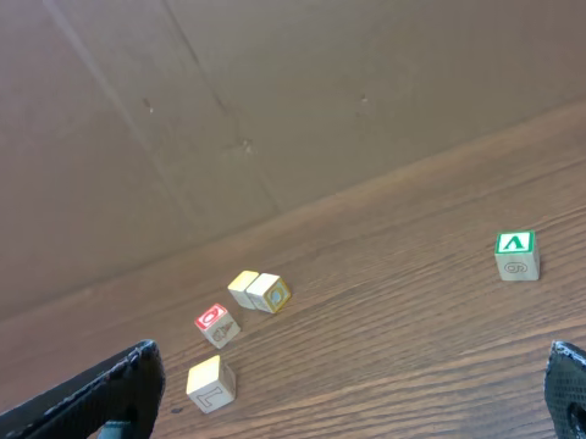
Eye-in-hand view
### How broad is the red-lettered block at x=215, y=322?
Just about 3 cm.

